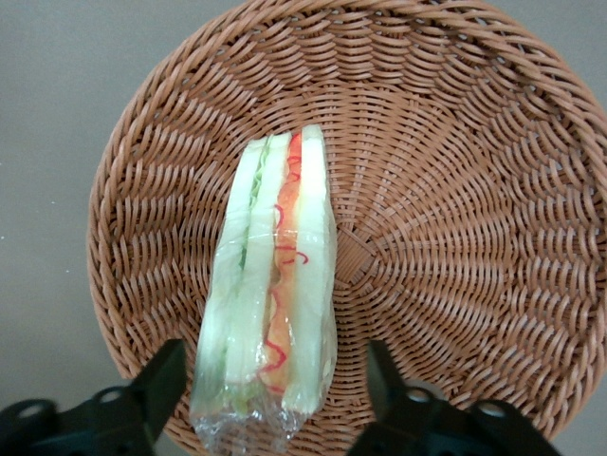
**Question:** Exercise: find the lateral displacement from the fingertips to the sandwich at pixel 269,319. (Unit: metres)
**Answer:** Left by 0.002 meters

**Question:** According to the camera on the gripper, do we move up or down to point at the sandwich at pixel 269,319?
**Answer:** Up

